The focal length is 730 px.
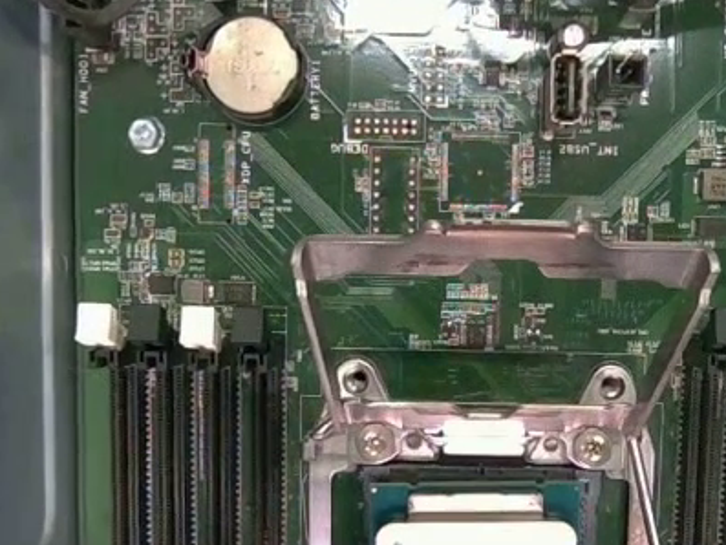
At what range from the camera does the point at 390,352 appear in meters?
0.160

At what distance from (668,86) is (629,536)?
0.327 feet

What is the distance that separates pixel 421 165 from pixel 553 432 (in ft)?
0.211

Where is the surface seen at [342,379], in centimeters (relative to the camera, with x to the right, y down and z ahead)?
(-0.4, 2.4, 16.1)

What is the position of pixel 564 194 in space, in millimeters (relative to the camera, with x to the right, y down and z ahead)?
(44, -17, 156)

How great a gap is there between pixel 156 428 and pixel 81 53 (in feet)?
0.275

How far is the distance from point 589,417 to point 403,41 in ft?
0.297

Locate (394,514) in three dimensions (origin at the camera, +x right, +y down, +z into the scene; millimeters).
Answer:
(7, 52, 152)

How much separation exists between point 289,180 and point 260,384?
0.149 ft

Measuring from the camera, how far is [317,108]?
16.2cm

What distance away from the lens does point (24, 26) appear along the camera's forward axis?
0.156 meters

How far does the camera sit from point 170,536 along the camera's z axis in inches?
6.47

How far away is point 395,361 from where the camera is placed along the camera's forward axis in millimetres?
160

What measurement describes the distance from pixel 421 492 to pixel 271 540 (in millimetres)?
37

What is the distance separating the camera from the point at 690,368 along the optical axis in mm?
151

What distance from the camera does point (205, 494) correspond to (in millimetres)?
163

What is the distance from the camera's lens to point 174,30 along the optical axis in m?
0.166

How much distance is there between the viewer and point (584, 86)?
0.141m
